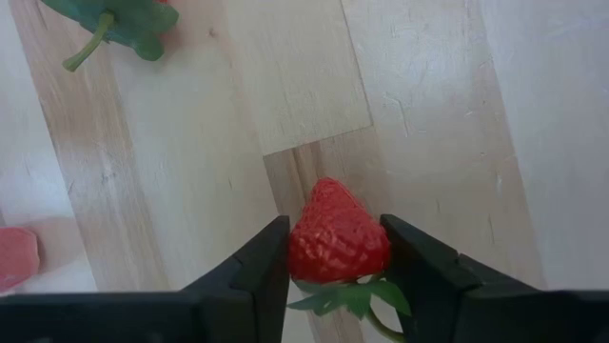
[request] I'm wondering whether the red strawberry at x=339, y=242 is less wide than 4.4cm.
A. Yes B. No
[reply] A
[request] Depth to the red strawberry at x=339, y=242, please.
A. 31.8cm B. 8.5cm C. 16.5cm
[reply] B
